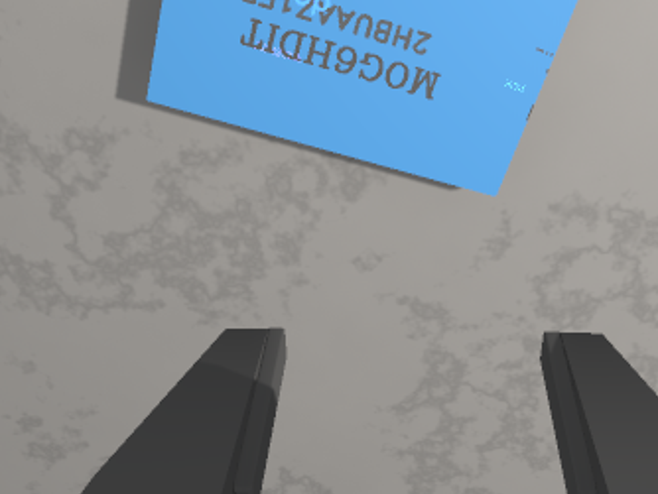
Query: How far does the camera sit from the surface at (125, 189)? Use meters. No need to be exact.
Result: 0.38 meters.
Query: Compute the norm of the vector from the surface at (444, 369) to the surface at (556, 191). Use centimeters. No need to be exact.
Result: 12 centimeters.
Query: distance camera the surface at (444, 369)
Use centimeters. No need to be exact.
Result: 43 centimeters.
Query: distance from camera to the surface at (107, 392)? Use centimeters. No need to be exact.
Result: 45 centimeters.
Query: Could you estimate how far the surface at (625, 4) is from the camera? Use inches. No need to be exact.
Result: 13 inches.
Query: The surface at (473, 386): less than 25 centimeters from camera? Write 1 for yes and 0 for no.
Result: 0
